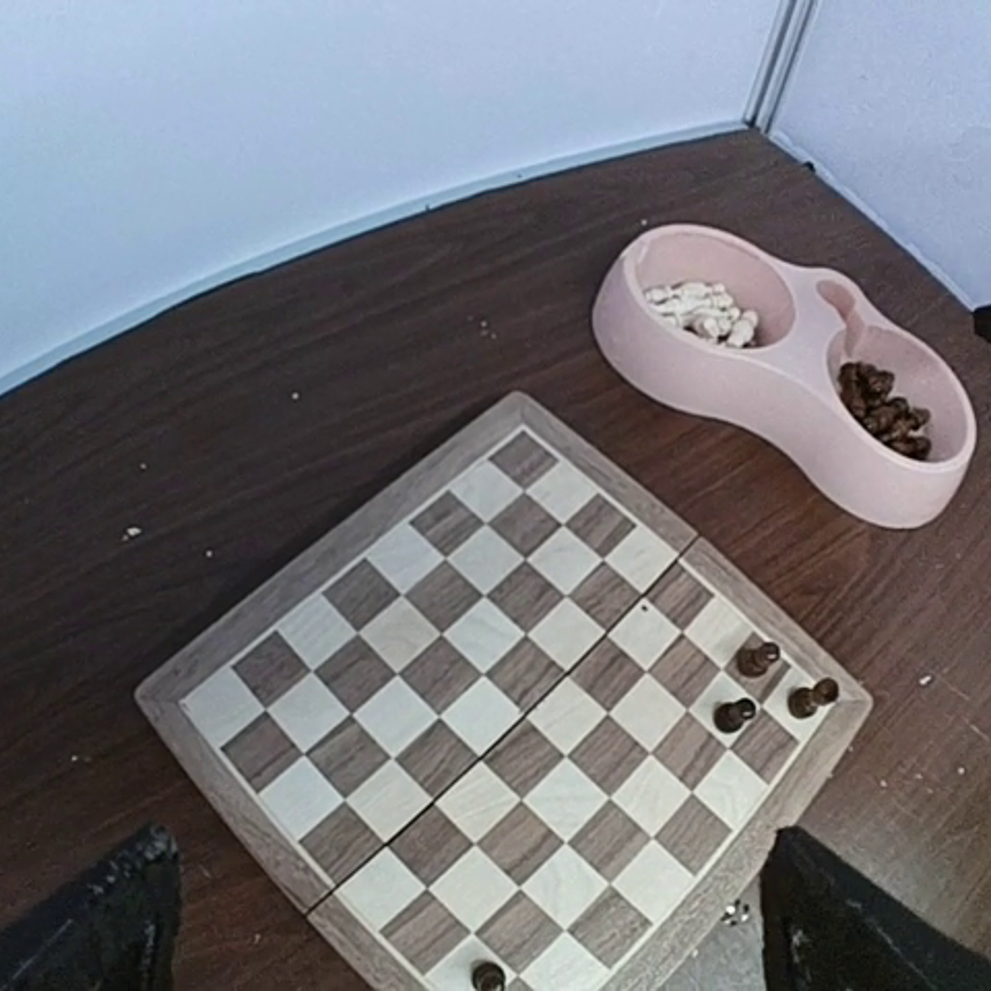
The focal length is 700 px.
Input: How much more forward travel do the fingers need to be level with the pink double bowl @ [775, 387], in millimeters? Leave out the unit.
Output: 357
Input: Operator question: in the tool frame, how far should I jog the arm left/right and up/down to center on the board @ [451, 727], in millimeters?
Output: 11 left, then 141 down
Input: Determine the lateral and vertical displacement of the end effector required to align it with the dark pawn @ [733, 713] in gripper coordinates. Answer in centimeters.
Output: 12.8 right, then 13.1 down
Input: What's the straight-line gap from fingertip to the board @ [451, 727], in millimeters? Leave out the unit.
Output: 239
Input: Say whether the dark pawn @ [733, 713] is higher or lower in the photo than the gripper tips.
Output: higher
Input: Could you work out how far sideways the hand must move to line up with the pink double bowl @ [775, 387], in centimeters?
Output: 19.8 right
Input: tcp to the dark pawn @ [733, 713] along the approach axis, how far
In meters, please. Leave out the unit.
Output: 0.185
